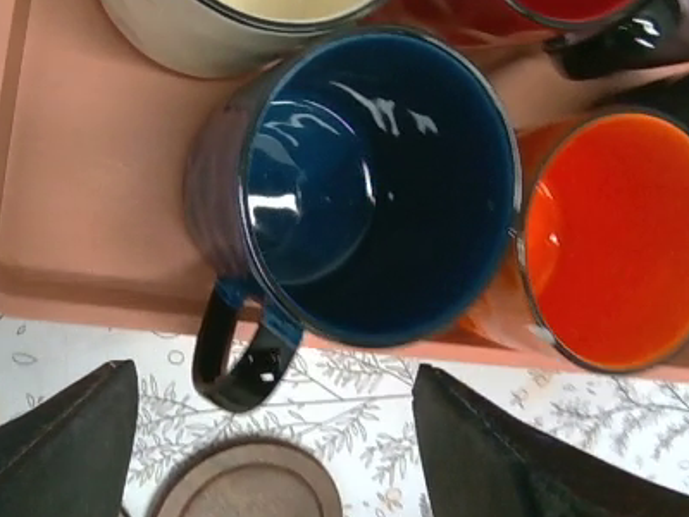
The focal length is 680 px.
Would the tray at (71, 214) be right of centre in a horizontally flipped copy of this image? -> yes
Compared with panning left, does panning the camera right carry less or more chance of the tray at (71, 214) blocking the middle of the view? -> less
